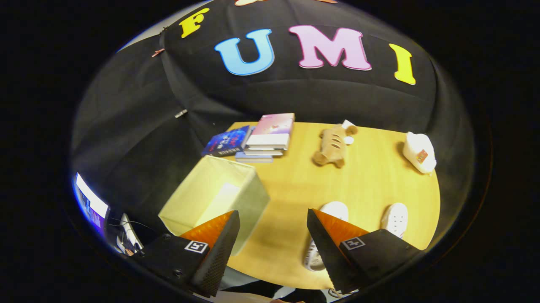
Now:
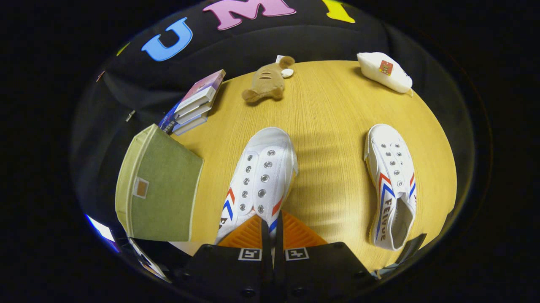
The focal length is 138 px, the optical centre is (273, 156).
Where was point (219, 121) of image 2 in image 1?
[286, 168]
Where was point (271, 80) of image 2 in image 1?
[339, 150]
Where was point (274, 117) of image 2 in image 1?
[334, 181]
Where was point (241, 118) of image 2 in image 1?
[307, 174]
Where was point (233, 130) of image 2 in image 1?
[300, 181]
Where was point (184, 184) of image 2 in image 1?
[254, 217]
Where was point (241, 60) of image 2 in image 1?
[310, 108]
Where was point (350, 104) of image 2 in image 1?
[386, 182]
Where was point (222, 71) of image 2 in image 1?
[293, 116]
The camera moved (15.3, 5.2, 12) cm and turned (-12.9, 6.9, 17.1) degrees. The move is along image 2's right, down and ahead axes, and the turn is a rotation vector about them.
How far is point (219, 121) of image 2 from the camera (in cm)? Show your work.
Match in image 1: (286, 168)
Lens distortion: too large to triangulate
Depth by eye ≈ 40.9 cm
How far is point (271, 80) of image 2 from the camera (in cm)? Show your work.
Match in image 1: (339, 150)
Lens distortion: too large to triangulate
Depth by eye ≈ 33.2 cm
